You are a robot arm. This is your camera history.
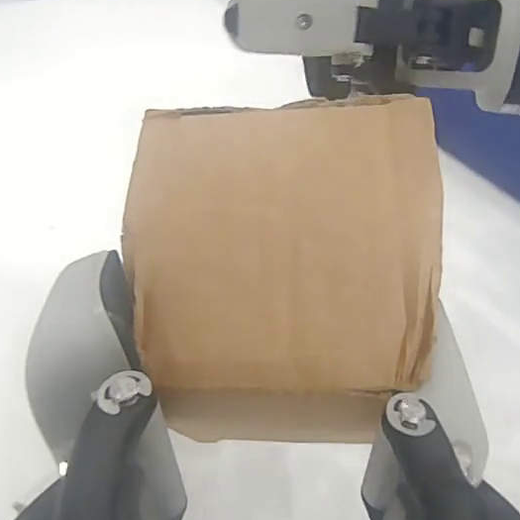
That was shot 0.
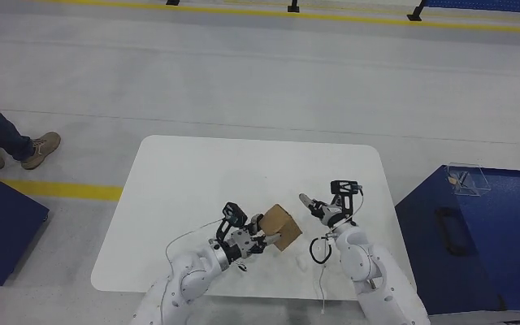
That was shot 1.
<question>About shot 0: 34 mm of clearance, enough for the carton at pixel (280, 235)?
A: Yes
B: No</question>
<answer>B: No</answer>
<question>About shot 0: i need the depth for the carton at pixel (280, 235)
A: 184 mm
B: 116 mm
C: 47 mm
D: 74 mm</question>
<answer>B: 116 mm</answer>
